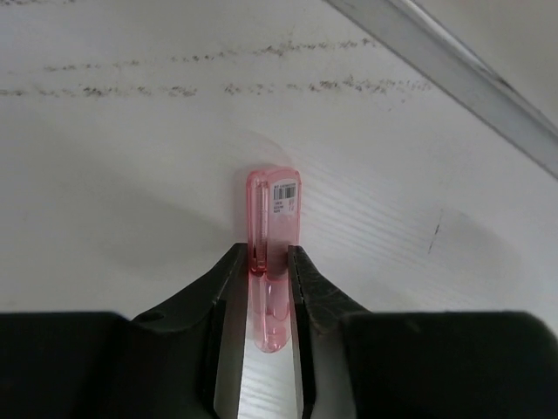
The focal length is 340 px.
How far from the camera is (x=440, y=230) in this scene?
7.36 inches

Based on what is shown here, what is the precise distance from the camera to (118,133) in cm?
13.9

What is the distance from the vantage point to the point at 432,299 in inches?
7.60

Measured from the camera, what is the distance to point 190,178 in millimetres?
149

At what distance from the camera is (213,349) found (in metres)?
0.06

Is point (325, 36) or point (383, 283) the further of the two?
point (383, 283)

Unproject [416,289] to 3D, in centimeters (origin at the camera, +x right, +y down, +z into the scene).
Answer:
(7.5, 4.2, 18.9)

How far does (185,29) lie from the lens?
0.457ft

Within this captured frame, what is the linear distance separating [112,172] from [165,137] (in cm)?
2.6

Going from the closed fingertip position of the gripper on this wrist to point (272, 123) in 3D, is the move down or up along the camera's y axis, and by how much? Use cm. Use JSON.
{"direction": "up", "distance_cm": 5.7}

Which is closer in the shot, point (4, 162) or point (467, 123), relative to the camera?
point (4, 162)

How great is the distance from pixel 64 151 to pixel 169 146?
0.04m

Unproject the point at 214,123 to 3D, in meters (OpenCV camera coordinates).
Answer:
(-0.029, -0.039, 0.148)

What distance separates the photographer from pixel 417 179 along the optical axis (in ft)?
0.58

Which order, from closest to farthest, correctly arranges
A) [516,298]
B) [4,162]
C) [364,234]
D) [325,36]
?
1. [4,162]
2. [325,36]
3. [364,234]
4. [516,298]

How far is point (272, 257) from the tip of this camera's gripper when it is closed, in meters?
0.005

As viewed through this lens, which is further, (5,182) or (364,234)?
(364,234)

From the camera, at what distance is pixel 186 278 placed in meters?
0.15

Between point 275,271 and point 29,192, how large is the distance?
0.11 meters

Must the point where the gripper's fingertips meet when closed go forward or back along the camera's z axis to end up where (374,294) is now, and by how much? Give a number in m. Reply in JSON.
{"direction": "forward", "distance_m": 0.033}

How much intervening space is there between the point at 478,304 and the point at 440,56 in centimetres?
14.4

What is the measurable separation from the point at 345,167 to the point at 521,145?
117mm

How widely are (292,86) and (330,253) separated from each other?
82 millimetres

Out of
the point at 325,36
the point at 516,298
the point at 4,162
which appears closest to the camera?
the point at 4,162

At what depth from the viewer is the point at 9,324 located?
3.3cm

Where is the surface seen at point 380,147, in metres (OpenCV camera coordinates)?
(0.049, -0.034, 0.170)

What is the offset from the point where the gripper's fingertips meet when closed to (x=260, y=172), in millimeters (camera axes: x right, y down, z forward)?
(-4, -35, 4)
